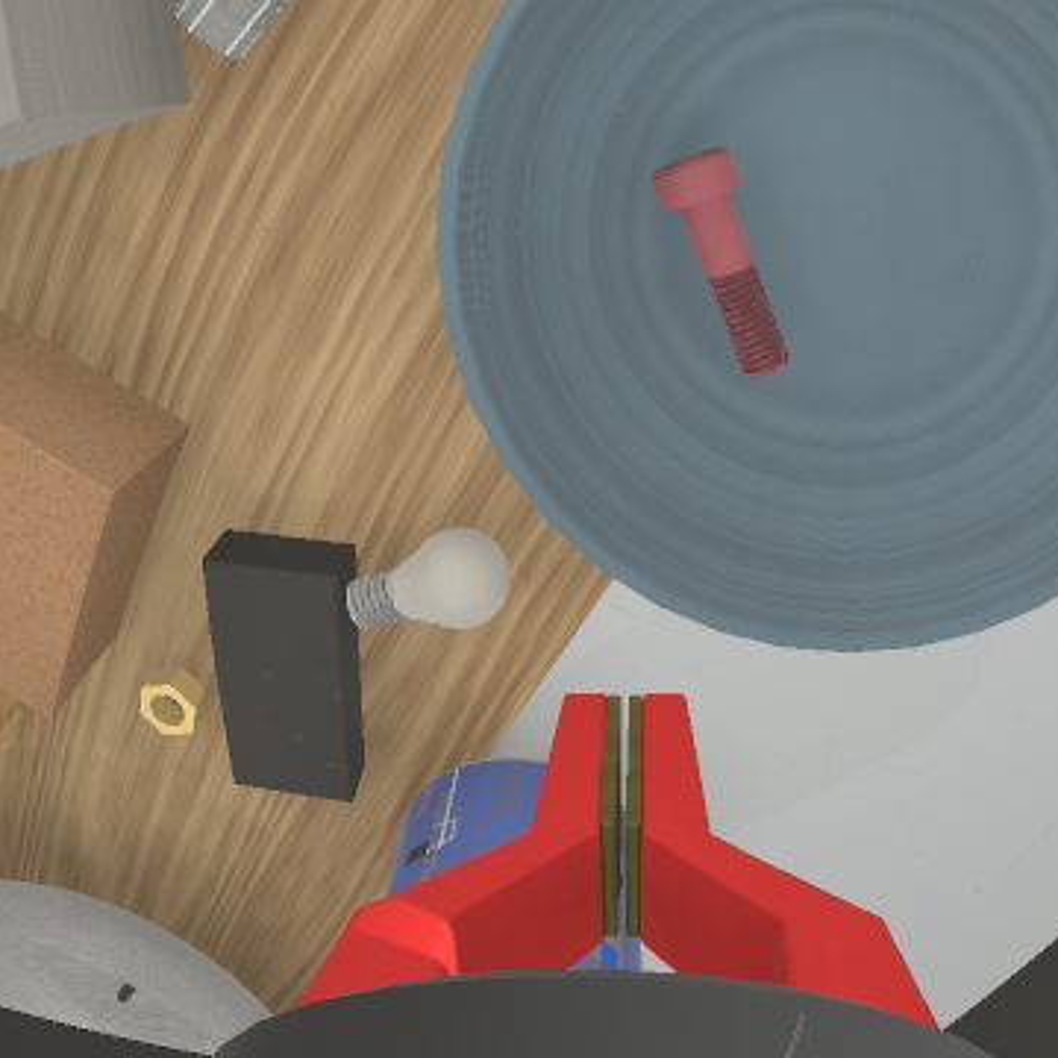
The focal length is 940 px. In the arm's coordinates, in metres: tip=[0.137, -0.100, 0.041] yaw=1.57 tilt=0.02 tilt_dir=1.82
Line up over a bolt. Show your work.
Bolt: at (724, 254)
Spot straight below the gripper: (626, 577)
Error right in the image: about 0.018 m
Error up in the image: about 0.056 m
Image right, in the arm's axes = (cos(yaw), sin(yaw)) = (cos(1.57), sin(1.57)) = (0.001, 1.000)
Image up, in the arm's axes = (-sin(yaw), cos(yaw)) = (-1.000, 0.001)
Move = error right * image right + error up * image up = 0.018 * (0.001, 1.000) + 0.056 * (-1.000, 0.001) = (-0.056, 0.018) m
New position = tip + move = (0.137, -0.100) + (-0.056, 0.018) = (0.081, -0.082) m
Length of the move = sqrt((-0.056)^2 + 0.018^2) = 0.059 m
Lined up to begin with (within 0.02 m)? 0.059 >= 0.02, so no
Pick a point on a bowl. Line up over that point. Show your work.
Bowl: at (918, 283)
Spot straight below the gripper: (626, 577)
Error right in the image: about 0.060 m
Error up in the image: about 0.049 m
Image right, in the arm's axes = (cos(yaw), sin(yaw)) = (cos(1.57), sin(1.57)) = (0.001, 1.000)
Image up, in the arm's axes = (-sin(yaw), cos(yaw)) = (-1.000, 0.001)
Move = error right * image right + error up * image up = 0.060 * (0.001, 1.000) + 0.049 * (-1.000, 0.001) = (-0.049, 0.060) m
New position = tip + move = (0.137, -0.100) + (-0.049, 0.060) = (0.088, -0.040) m
Length of the move = sqrt((-0.049)^2 + 0.060^2) = 0.077 m
Lined up to begin with (within 0.02 m)? 0.077 >= 0.02, so no
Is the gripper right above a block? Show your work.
Block: at (286, 662)
Spot straight below the gripper: (626, 577)
Error right in the image: about -0.080 m
Error up in the image: about -0.036 m
Image right, in the arm's axes = (cos(yaw), sin(yaw)) = (cos(1.57), sin(1.57)) = (0.001, 1.000)
Image up, in the arm's axes = (-sin(yaw), cos(yaw)) = (-1.000, 0.001)
Move = error right * image right + error up * image up = -0.080 * (0.001, 1.000) + (-0.036) * (-1.000, 0.001) = (0.036, -0.080) m
New position = tip + move = (0.137, -0.100) + (0.036, -0.080) = (0.173, -0.180) m
Length of the move = sqrt(0.036^2 + (-0.080)^2) = 0.088 m
Lined up (within 0.02 m)? 0.088 >= 0.02, so no
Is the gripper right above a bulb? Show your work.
Bulb: at (436, 583)
Spot straight below the gripper: (626, 577)
Error right in the image: about -0.040 m
Error up in the image: about -0.012 m
Image right, in the arm's axes = (cos(yaw), sin(yaw)) = (cos(1.57), sin(1.57)) = (0.001, 1.000)
Image up, in the arm's axes = (-sin(yaw), cos(yaw)) = (-1.000, 0.001)
Move = error right * image right + error up * image up = -0.040 * (0.001, 1.000) + (-0.012) * (-1.000, 0.001) = (0.012, -0.040) m
New position = tip + move = (0.137, -0.100) + (0.012, -0.040) = (0.149, -0.140) m
Length of the move = sqrt(0.012^2 + (-0.040)^2) = 0.042 m
Lined up (within 0.02 m)? 0.042 >= 0.02, so no
